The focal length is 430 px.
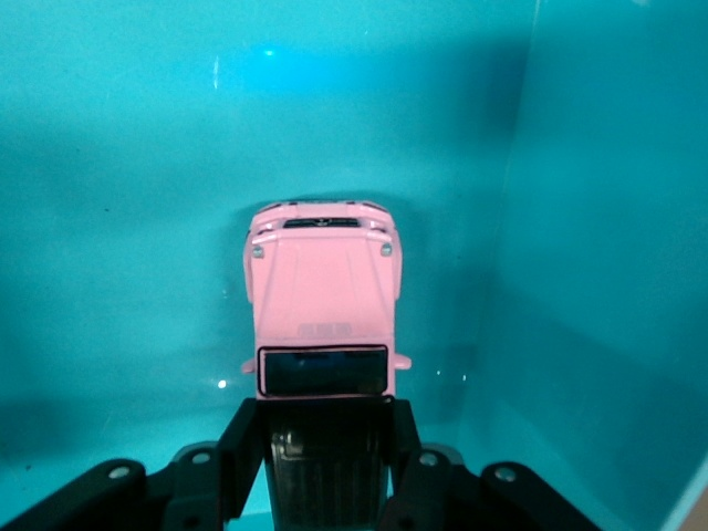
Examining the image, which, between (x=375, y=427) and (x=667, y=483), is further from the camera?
(x=375, y=427)

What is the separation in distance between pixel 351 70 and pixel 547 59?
0.207 ft

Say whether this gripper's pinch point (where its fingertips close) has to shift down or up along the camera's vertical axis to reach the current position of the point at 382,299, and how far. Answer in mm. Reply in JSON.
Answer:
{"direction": "up", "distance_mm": 49}

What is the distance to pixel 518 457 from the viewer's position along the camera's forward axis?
0.169 meters

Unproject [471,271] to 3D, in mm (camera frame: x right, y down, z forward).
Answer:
(48, 2, 177)

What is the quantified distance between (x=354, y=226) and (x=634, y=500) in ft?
0.354

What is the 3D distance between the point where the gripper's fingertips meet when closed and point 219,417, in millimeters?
64

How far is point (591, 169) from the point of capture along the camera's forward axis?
12.2cm

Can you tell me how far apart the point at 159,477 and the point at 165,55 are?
119 millimetres

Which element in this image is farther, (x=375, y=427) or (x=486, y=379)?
(x=486, y=379)

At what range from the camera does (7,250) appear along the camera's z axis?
14.6 centimetres

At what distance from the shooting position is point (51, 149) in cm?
13.3

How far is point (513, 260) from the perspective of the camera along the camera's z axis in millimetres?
164

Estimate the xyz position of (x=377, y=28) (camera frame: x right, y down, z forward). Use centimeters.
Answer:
(0.6, -7.4, 13.2)

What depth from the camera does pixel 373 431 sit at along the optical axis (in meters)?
0.141

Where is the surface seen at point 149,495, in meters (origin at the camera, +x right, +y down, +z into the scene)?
(-0.052, 0.057, 0.106)

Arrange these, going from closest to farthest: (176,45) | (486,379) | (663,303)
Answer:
(663,303) < (176,45) < (486,379)

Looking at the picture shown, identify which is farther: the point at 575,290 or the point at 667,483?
the point at 575,290

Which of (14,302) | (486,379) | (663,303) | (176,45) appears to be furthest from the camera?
(486,379)

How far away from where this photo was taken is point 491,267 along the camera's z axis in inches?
7.02

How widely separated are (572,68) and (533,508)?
0.120 meters

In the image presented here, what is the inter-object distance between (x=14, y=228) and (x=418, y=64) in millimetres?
145

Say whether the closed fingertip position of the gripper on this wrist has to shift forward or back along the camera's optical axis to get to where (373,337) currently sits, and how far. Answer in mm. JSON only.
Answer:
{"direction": "back", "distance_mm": 21}

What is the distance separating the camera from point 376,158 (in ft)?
0.495

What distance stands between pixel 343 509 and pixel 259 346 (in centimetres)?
6.6

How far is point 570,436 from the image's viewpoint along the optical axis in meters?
0.137

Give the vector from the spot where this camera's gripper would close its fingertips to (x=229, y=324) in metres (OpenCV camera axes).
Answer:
(-0.041, -0.036, 0.011)
